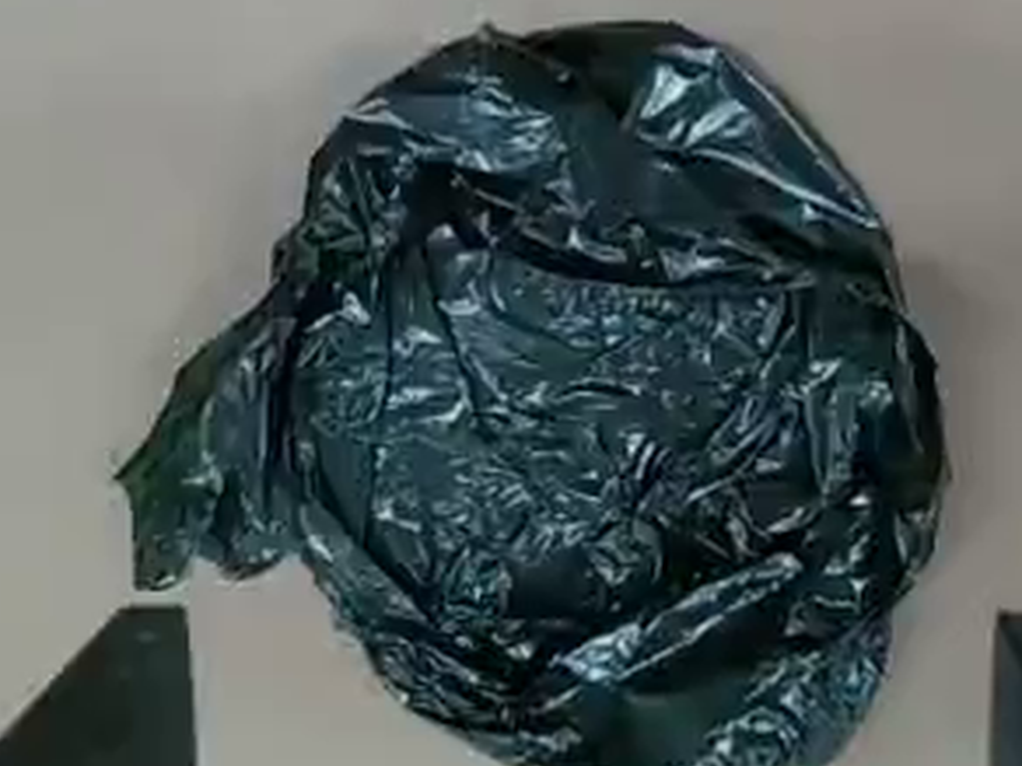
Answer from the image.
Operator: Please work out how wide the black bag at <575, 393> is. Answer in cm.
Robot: 33.0 cm.
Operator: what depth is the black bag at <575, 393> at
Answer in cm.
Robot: 66.5 cm.
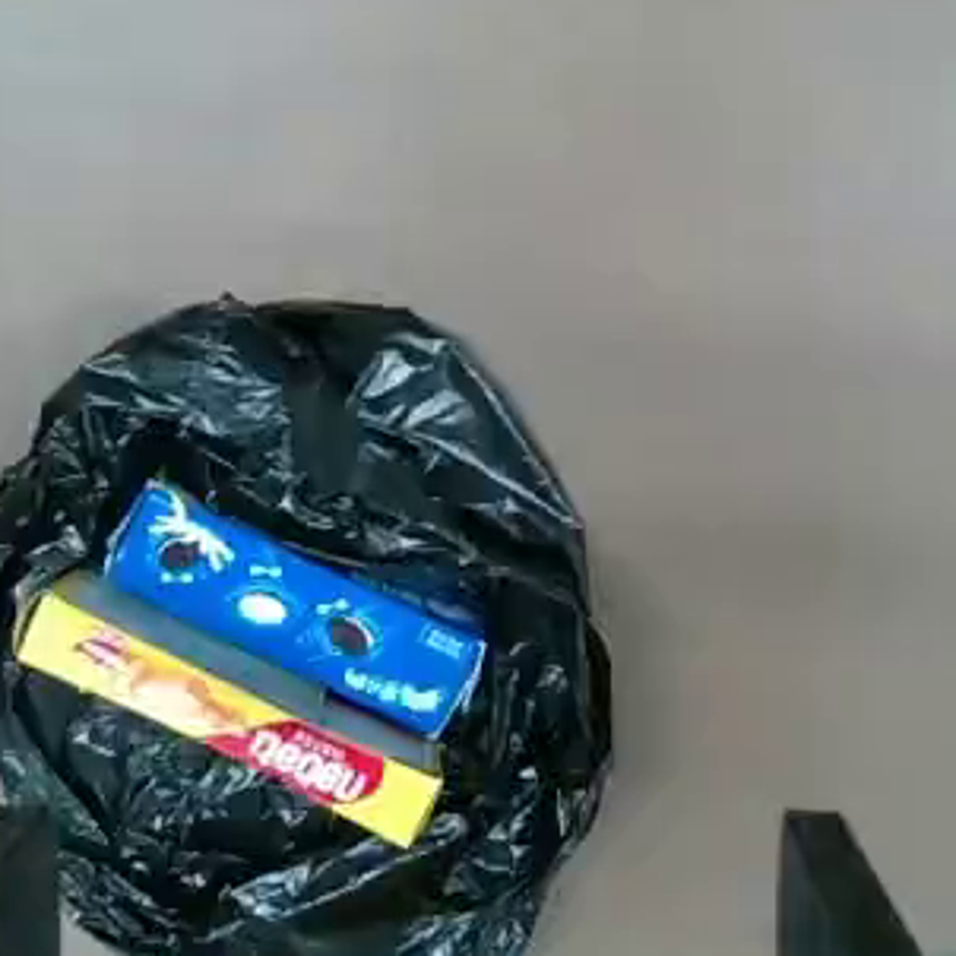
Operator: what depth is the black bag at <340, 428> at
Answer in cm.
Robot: 51.8 cm.
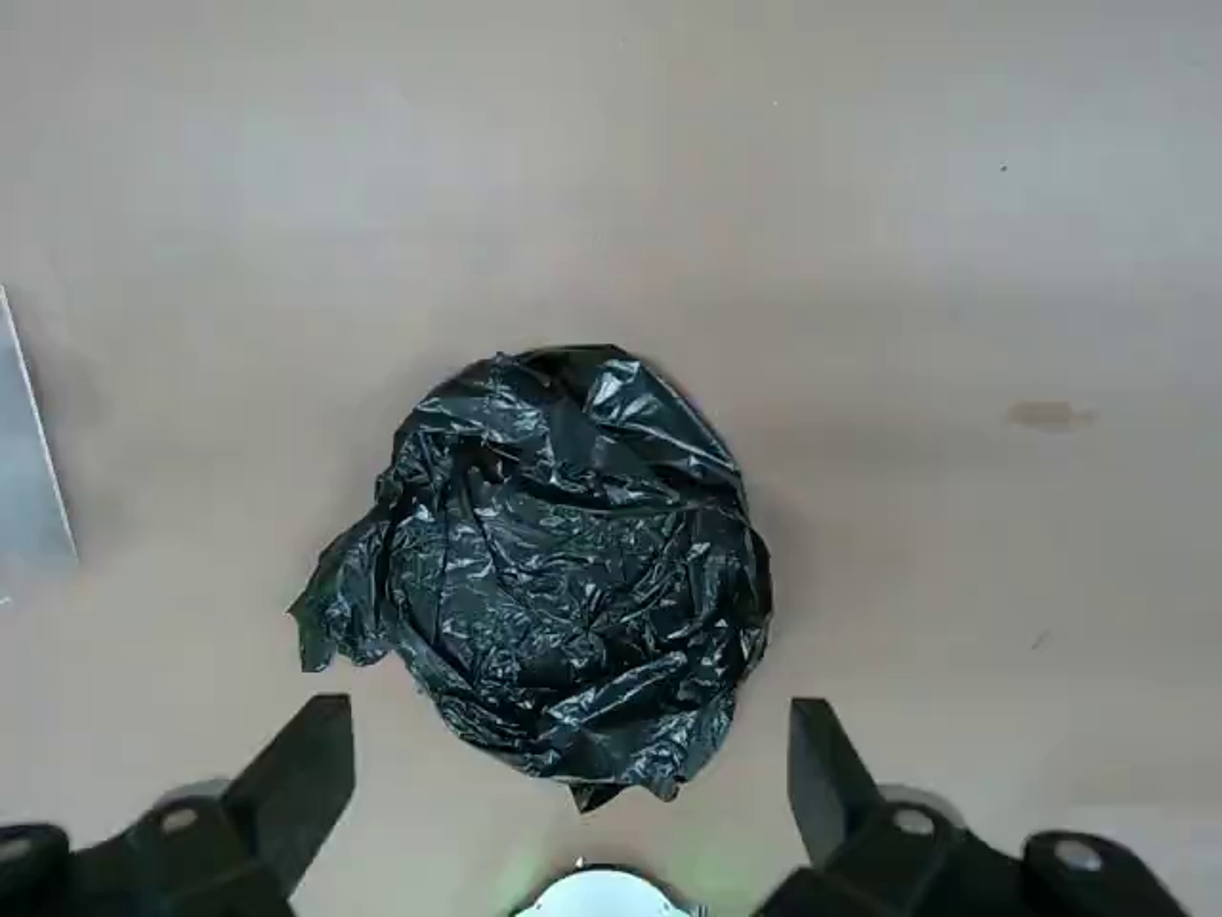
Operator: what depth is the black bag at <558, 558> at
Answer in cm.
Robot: 62.0 cm.
